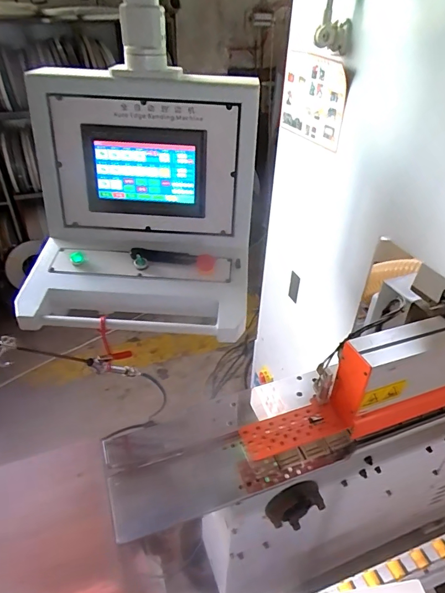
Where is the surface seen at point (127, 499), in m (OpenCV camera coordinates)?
(-0.189, 0.405, 0.789)

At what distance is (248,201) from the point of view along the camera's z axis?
90.0 centimetres

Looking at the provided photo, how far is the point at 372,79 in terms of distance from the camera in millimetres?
867

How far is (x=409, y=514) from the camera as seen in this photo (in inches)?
49.70

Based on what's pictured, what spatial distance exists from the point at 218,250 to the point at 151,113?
342mm

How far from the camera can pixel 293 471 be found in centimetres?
86.7

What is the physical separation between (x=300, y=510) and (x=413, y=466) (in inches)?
15.61

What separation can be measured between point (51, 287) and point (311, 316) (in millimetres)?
1063

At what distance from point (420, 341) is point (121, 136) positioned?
2.512 feet

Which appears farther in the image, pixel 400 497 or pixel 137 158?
pixel 400 497

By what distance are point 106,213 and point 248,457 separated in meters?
0.648

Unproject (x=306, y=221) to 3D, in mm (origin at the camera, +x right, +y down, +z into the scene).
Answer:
(308, -273, 1439)

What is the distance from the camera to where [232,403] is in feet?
3.108

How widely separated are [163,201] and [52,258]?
28.8cm

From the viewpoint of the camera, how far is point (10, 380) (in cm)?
231.2

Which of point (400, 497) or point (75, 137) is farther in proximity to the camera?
point (400, 497)

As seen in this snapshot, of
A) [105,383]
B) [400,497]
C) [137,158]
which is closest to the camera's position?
[137,158]

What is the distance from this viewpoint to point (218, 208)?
0.910m

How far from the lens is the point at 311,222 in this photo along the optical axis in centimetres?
143.6

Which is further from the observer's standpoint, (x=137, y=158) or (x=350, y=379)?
(x=137, y=158)

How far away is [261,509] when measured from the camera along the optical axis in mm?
909

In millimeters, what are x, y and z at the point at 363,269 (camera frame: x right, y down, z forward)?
(534, -101, 1488)

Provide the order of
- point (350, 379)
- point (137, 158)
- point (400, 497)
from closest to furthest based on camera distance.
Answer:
point (350, 379)
point (137, 158)
point (400, 497)
